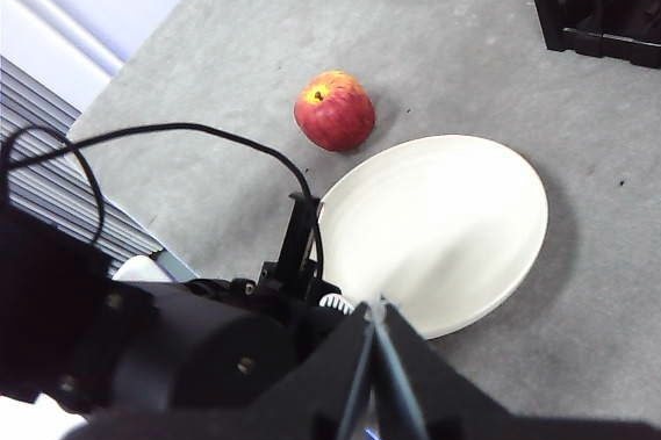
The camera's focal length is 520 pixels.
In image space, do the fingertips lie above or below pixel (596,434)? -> In the photo, the fingertips are above pixel (596,434).
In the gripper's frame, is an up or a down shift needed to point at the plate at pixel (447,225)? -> You'd move down.
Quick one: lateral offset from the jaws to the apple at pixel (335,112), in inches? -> Best guess: 1.6 inches left.
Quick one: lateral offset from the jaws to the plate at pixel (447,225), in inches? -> Best guess: 2.3 inches right.
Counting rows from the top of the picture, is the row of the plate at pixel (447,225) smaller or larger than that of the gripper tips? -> The row number is smaller for the plate at pixel (447,225).
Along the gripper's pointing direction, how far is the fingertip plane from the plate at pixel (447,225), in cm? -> Close to 29.1 centimetres.
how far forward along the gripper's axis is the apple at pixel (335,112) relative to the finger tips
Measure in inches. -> About 14.6 inches along the axis.
